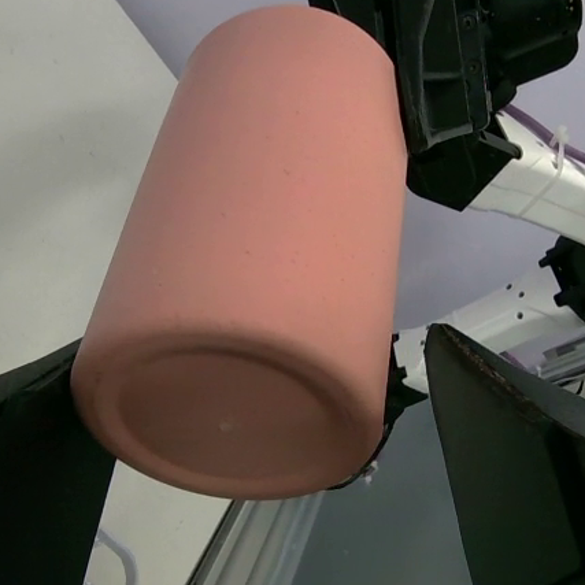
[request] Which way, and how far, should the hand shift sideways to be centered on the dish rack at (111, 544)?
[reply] About 14.4 cm left, I think.
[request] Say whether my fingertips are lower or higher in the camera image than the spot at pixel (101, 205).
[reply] In the camera image, the fingertips appear lower than the spot at pixel (101, 205).
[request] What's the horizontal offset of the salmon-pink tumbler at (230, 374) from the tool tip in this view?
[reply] Looks like 0.6 cm left.
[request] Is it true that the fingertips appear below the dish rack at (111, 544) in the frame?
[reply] No.
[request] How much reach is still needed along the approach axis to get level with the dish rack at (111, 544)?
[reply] 1.4 cm ahead.
